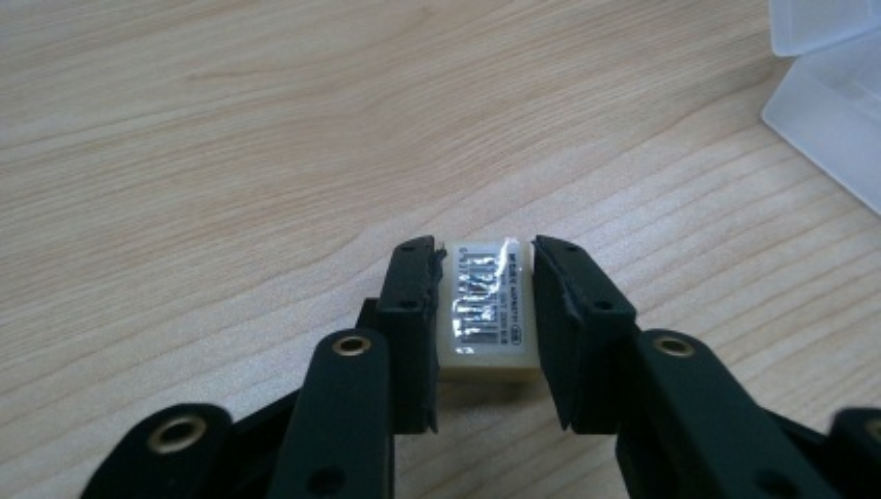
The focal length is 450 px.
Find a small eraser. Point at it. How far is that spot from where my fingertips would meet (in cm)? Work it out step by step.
Where the fingertips would meet: pixel (479, 279), depth ≈ 11.4 cm
Small eraser: pixel (487, 337), depth ≈ 9.0 cm
Ahead = object depth - fingertip depth = 9.0 - 11.4 = -2.4 cm
Right of the fingertips ≈ 0.0 cm
Down from the fingertips ≈ 1.0 cm
Straight-line distance = √(ahead² + right² + down²) = √((-2.4)² + 0.0² + 1.0²) = 2.6 cm
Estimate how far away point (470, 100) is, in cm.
15.7
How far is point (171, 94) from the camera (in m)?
0.162
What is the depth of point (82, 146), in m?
0.149
